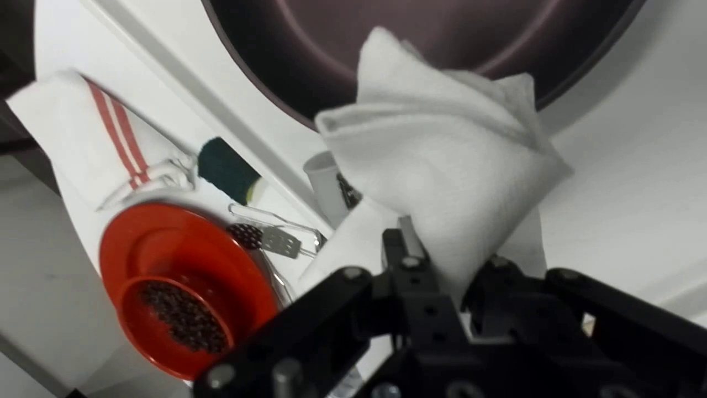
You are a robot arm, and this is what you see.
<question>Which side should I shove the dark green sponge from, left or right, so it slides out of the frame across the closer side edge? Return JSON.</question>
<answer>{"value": "right"}</answer>
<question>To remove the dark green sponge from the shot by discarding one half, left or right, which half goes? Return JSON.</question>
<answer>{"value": "left"}</answer>
